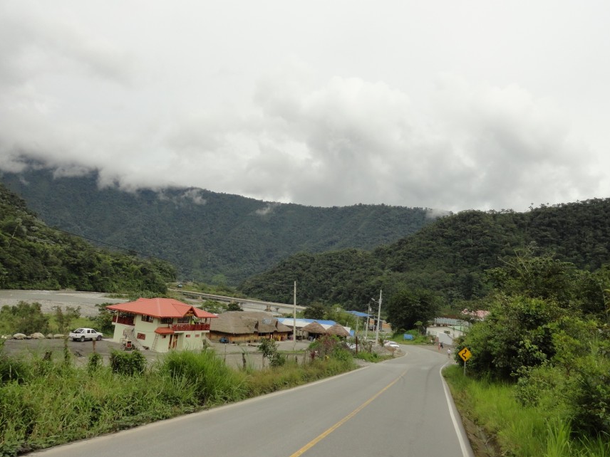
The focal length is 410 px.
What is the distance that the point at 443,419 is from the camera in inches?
495

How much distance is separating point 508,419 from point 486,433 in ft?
3.96

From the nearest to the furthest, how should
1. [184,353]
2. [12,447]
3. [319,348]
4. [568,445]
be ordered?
[12,447] → [568,445] → [184,353] → [319,348]

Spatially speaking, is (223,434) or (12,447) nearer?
(12,447)

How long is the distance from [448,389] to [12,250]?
74.5 meters

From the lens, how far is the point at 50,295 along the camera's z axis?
203 feet

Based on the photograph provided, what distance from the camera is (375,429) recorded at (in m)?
9.61

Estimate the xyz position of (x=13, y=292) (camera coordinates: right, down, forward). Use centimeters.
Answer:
(-4439, 983, 5992)

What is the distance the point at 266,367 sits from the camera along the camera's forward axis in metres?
16.8

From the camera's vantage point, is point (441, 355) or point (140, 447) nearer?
point (140, 447)

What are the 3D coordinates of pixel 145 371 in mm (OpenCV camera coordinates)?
(-3853, 3426, 9661)

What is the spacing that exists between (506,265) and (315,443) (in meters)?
19.8

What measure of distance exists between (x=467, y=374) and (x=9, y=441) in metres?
23.7

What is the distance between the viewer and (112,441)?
627 centimetres

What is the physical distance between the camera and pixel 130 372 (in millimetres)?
9164

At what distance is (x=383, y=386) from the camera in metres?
20.2

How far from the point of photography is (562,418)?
7.68m

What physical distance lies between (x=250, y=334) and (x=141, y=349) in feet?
84.1

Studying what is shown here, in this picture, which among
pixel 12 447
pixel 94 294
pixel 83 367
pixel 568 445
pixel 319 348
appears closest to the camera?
pixel 12 447

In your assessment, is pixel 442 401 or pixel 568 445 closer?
pixel 568 445

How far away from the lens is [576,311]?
1732 cm

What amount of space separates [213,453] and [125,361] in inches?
157

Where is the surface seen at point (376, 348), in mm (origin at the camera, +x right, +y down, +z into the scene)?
(9956, 16874, 58327)
